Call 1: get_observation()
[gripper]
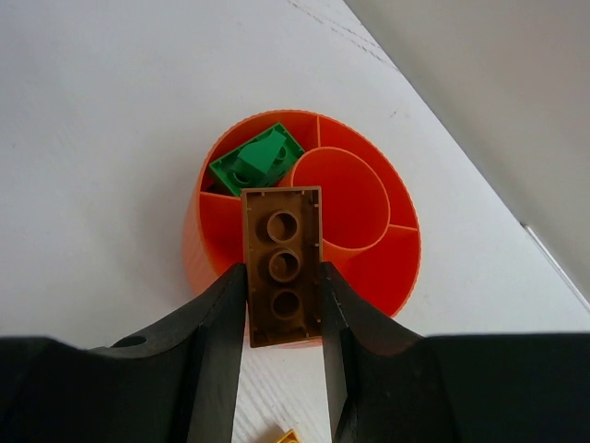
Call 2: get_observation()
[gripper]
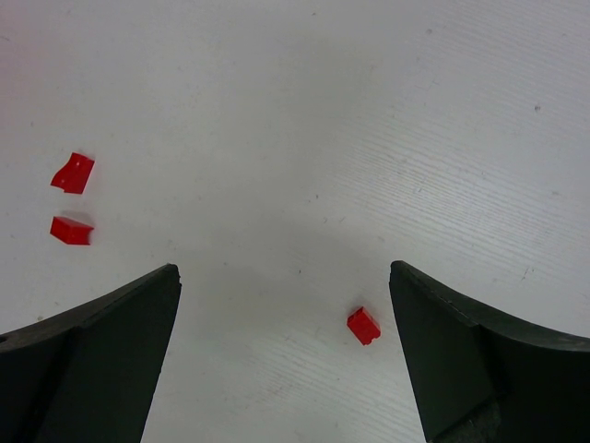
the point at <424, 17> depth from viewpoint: 26.1cm
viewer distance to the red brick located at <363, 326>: 26.1cm
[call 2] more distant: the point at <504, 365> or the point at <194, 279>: the point at <194, 279>
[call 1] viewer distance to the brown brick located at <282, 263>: 14.7cm
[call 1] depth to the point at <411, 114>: 44.6cm
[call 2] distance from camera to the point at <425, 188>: 26.3cm
